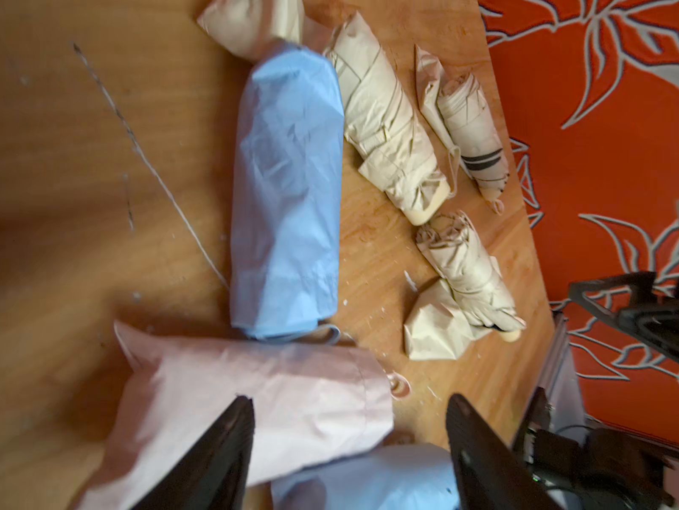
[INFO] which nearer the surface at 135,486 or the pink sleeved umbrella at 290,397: The surface at 135,486.
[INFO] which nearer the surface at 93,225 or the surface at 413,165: The surface at 93,225.
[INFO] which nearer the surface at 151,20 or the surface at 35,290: The surface at 35,290.
